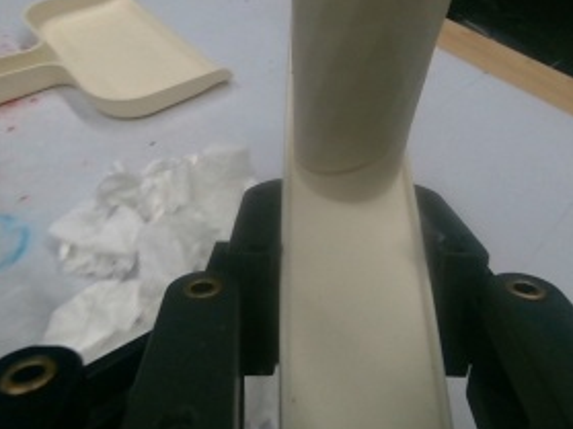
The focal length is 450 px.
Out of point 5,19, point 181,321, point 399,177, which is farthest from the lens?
point 5,19

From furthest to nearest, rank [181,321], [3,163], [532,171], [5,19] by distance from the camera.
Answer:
[5,19]
[532,171]
[3,163]
[181,321]

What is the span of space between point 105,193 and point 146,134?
60 millimetres

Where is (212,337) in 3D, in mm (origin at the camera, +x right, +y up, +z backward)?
(-10, -17, -64)

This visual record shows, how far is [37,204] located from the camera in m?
0.267

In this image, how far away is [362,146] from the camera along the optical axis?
91mm

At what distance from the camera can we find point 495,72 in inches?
16.45

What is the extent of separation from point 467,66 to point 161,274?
321mm

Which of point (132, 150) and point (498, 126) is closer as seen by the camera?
point (132, 150)

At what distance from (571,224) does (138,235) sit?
0.882 ft

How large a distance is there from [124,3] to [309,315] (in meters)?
0.432

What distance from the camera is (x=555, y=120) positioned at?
35.0 cm

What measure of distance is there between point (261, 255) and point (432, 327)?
3.3 centimetres

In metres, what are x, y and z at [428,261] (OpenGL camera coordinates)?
(0.028, -0.009, -0.086)

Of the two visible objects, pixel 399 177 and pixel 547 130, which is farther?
pixel 547 130

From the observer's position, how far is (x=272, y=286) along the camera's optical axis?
0.082m

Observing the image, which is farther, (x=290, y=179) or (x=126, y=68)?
(x=126, y=68)

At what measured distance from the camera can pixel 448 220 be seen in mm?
91

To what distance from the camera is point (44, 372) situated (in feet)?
0.206

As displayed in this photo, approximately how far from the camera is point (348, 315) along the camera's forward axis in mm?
81

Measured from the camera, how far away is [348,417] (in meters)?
0.071

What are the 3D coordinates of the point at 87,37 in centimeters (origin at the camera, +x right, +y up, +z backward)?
(-17.0, 15.1, -38.1)

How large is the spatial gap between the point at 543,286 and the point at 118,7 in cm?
44.8
